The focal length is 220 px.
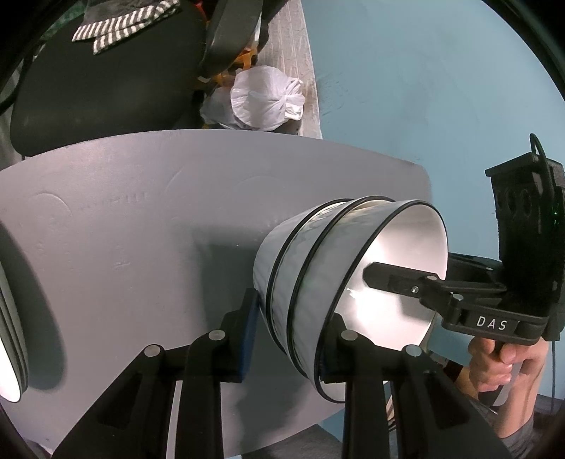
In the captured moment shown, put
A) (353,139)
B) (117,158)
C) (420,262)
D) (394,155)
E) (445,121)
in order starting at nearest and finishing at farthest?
(117,158)
(420,262)
(445,121)
(394,155)
(353,139)

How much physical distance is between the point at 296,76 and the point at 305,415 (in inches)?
31.72

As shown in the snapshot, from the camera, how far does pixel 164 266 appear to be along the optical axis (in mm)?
133

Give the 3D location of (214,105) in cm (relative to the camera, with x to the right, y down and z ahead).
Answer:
(-18.5, -36.7, 50.1)

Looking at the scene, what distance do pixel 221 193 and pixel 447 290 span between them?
15.9 centimetres

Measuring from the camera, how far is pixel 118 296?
0.12 m

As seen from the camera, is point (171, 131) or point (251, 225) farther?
point (251, 225)

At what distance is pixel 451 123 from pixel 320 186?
0.27m

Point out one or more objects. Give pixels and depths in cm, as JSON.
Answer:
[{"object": "grey table", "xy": [141, 230], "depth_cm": 12.2}]

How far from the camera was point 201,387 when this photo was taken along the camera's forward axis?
0.171ft

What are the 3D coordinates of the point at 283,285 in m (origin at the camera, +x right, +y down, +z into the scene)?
(0.001, 0.022, 0.101)

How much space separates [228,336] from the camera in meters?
0.08

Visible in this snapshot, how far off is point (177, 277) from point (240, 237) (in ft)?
0.18

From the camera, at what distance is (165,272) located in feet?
0.44

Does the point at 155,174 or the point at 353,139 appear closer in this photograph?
the point at 155,174

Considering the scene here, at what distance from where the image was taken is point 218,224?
5.82 inches

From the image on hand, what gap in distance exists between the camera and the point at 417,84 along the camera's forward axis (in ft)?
0.83

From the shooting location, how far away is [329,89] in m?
0.45
